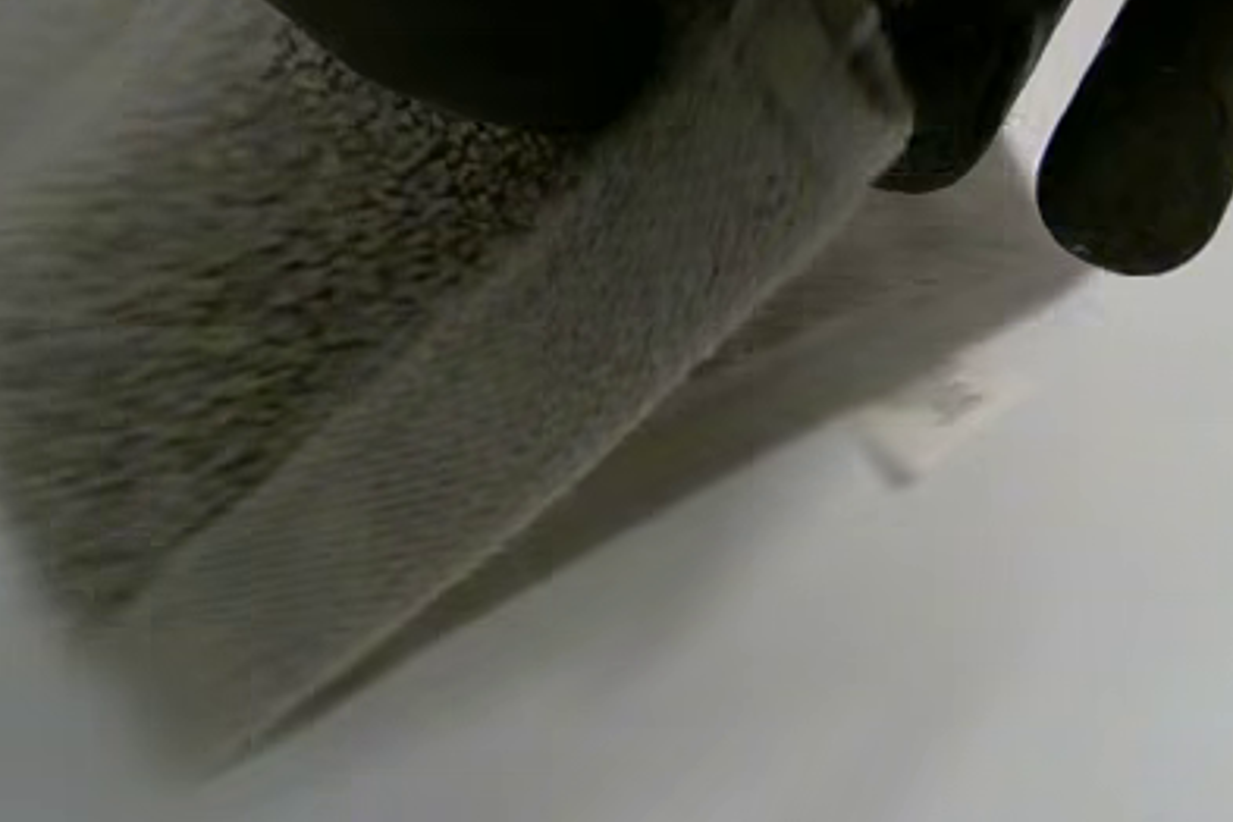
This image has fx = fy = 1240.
Quick check: width of the white care label (centimeters)? Roughly is fine. Answer in JSON.

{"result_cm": 2}

How far is the white care label from where the picture was taken (centimeters)? Roughly is fine. Answer in JSON.

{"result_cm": 29}

